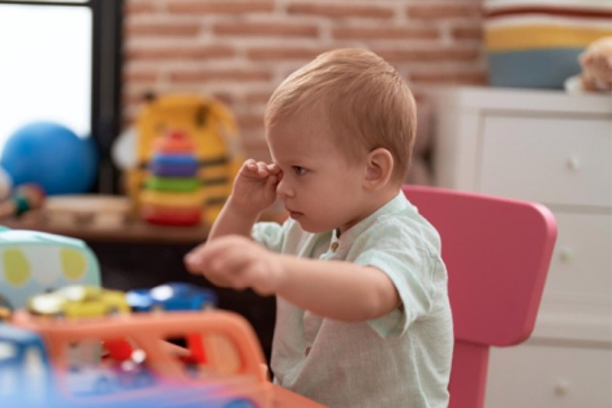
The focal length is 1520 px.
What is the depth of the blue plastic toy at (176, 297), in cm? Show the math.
Edge pixels: (126, 298), (215, 296)
Real span ~ 8.9 cm
Span in the image = sqrt((215 - 126)**2 + (298 - 296)**2) = 89 px
Depth = focal length * real span / span in the image = 1520 * 8.9 / 89 = 152.0 cm
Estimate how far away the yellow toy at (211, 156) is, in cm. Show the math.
Edge pixels: (205, 95), (205, 223)
Real span ~ 31.5 cm
Span in the image = 223 - 95 = 128 px
Depth = focal length * real span / span in the image = 1520 * 31.5 / 128 = 374.1 cm
